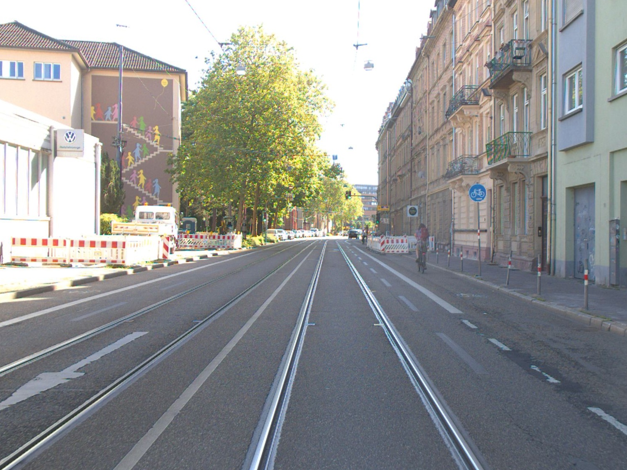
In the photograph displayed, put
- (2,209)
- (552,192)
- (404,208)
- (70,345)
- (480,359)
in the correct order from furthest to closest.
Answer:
(404,208)
(2,209)
(552,192)
(70,345)
(480,359)

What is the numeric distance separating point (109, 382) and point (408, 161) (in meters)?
61.6

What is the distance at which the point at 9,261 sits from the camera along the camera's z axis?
2682 cm

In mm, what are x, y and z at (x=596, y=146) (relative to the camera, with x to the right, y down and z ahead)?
(8184, -2430, 19306)

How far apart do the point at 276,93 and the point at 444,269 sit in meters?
29.8

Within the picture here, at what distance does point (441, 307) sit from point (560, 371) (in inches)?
249

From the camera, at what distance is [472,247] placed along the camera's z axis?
35.9m

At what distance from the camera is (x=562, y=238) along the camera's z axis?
72.7 ft

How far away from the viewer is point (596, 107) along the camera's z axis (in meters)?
19.3

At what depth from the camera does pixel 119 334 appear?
397 inches

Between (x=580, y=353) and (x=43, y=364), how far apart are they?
664cm

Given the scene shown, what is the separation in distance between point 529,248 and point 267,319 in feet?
55.4

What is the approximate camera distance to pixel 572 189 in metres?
21.8

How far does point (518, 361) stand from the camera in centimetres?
831

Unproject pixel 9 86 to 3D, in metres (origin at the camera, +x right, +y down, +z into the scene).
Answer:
(-22.18, -10.32, 50.58)

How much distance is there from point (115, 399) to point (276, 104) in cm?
4961

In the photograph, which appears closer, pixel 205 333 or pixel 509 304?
pixel 205 333

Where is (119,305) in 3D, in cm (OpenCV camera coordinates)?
(-389, 135, 1385)

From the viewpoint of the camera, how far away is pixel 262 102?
176 feet

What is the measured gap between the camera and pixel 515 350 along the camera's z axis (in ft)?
30.0

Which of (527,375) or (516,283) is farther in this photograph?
(516,283)

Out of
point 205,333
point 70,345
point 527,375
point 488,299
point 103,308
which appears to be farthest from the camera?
point 488,299

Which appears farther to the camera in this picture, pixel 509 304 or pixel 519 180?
pixel 519 180
